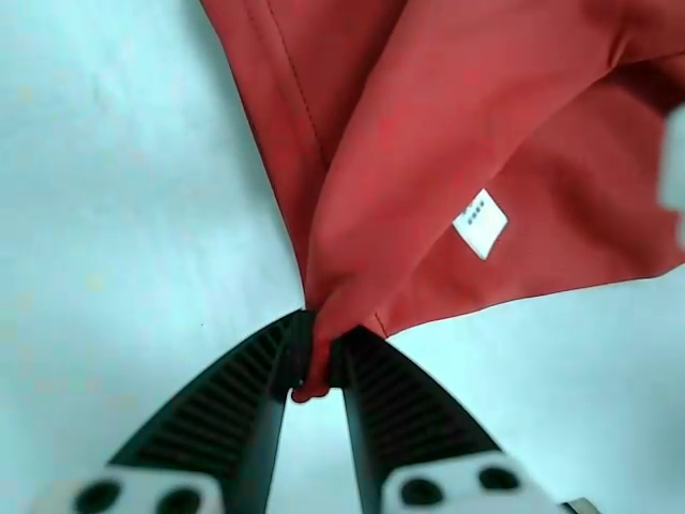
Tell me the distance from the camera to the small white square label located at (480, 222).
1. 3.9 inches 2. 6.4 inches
2.
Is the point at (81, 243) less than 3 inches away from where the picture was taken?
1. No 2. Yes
1.
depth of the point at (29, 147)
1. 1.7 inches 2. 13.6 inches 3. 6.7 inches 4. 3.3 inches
3.
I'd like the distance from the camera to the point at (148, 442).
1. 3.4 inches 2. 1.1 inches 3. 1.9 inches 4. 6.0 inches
1.
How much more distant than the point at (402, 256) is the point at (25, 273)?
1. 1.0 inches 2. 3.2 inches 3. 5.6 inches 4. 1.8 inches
4.
